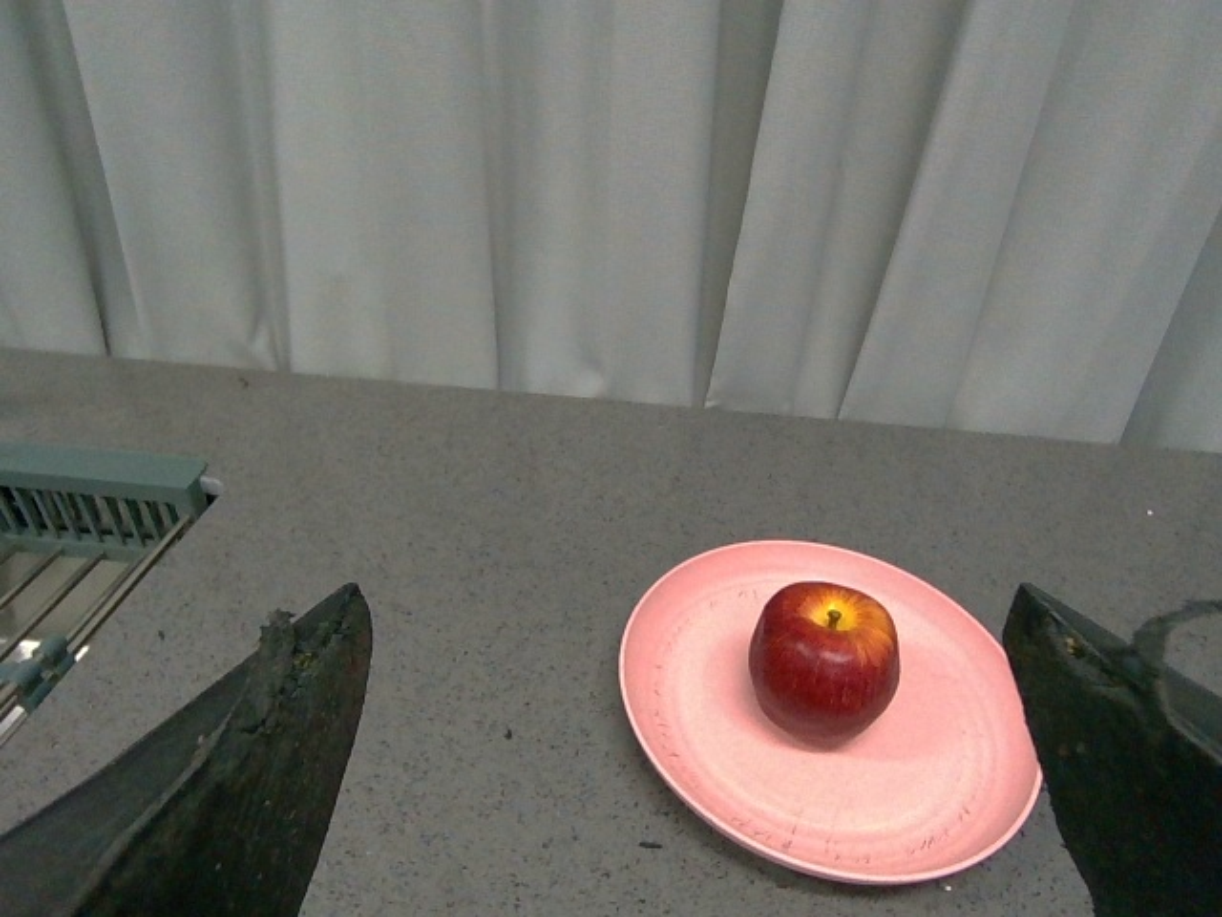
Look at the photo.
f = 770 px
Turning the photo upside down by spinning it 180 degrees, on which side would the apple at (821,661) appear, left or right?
Left
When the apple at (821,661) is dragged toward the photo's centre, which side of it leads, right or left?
Left
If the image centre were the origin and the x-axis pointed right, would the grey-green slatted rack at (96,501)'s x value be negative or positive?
Negative
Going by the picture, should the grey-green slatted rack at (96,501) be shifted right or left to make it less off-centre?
Right
